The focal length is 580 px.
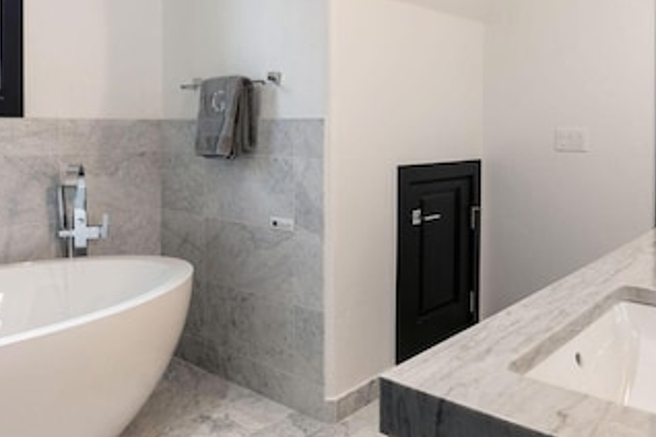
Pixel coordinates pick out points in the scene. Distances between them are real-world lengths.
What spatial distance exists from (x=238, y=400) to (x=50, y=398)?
102 centimetres

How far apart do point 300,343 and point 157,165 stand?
1.21m

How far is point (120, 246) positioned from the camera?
293cm

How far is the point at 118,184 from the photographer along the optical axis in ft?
9.45

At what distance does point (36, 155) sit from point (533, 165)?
7.72 feet

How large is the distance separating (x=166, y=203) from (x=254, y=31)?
1.05 metres

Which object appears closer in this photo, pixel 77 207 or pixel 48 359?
pixel 48 359

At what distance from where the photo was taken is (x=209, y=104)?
2529 mm

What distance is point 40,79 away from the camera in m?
2.57

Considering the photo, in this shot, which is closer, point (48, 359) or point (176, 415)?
point (48, 359)

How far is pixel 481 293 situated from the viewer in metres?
3.23

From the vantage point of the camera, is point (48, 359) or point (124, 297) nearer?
point (48, 359)

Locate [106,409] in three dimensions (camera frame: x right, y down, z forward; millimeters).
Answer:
(-672, 566, 1912)

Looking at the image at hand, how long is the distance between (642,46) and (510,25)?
654mm

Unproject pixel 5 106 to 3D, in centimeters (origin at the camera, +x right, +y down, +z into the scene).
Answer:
(-135, -48, 247)

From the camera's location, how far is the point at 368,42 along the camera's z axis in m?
2.34

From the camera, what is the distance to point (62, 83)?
2652 millimetres

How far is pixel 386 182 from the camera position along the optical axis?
8.31ft

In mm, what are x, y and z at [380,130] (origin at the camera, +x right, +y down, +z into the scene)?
(228, -384, 2467)

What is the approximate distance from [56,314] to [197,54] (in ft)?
4.20

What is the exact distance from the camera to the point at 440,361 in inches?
32.1
